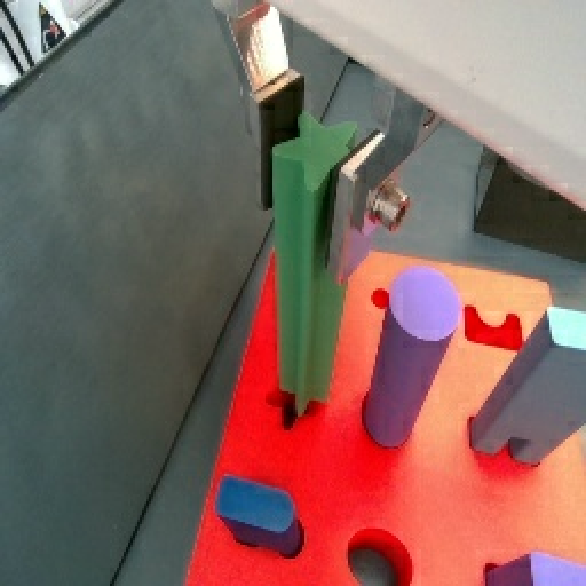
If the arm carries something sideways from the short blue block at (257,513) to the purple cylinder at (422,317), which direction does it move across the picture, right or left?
right
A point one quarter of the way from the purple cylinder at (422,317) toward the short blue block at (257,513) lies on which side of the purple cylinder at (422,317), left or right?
left
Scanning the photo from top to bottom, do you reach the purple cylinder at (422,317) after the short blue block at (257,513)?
no
